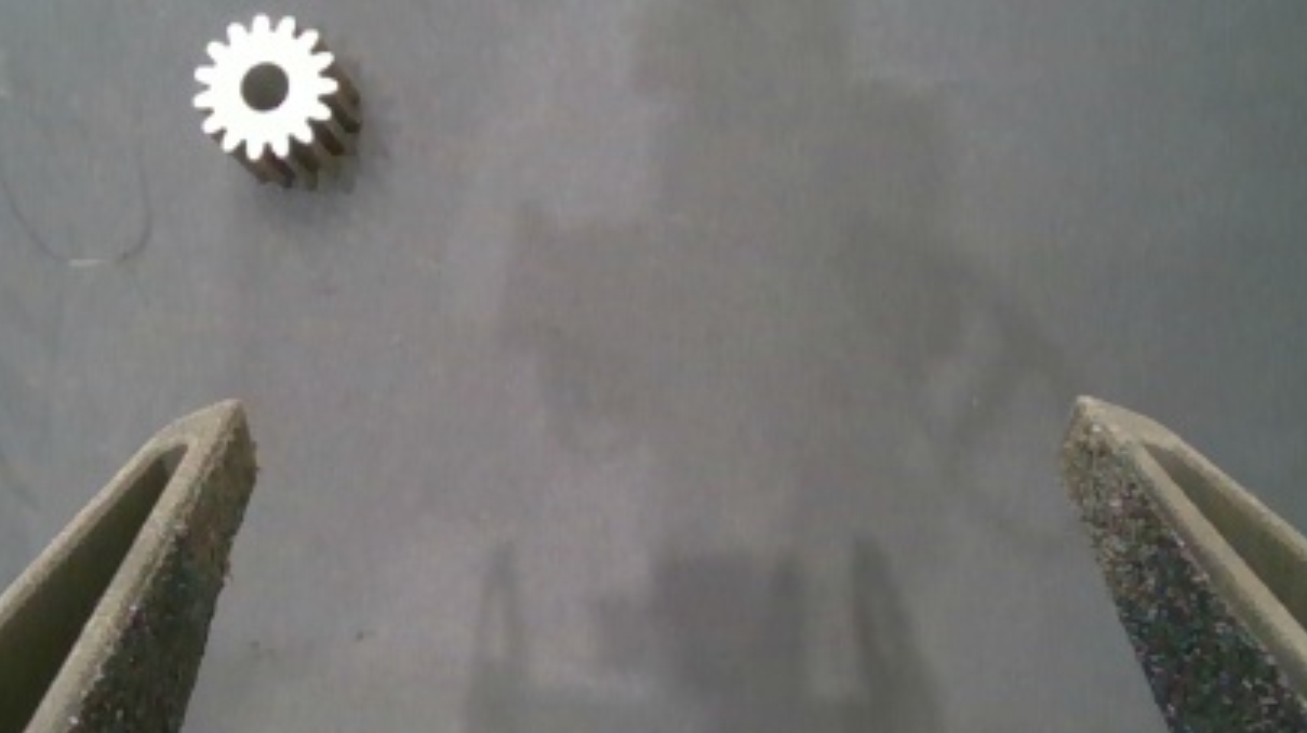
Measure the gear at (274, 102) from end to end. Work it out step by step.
True span ≈ 3.9 cm
Opposite edges: (228, 149), (327, 50)
Span in the image = √((327 − 228)² + (149 − 50)²) = 140 px
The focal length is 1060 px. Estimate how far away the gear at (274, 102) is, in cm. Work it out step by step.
Distance from the camera = focal length × true span / span in the image = 1060 × 3.9 / 140 = 29.5 cm
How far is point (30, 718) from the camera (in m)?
0.080
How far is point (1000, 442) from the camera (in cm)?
29.7
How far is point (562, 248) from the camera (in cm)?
31.2
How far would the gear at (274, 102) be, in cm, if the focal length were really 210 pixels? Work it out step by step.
Distance from the camera = focal length × true span / span in the image = 210 × 3.9 / 140 = 5.8 cm
